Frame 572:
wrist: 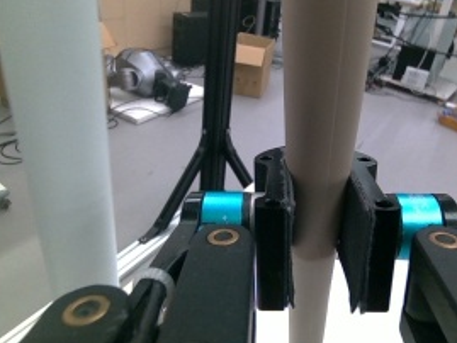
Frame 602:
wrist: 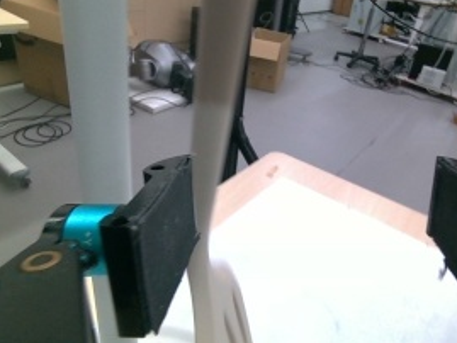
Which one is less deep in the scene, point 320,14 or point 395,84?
point 395,84
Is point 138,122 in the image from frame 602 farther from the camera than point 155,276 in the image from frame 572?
yes
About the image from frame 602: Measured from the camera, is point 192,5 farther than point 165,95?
yes
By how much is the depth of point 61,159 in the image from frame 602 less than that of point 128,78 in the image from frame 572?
56 cm
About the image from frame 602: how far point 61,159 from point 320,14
about 450 cm
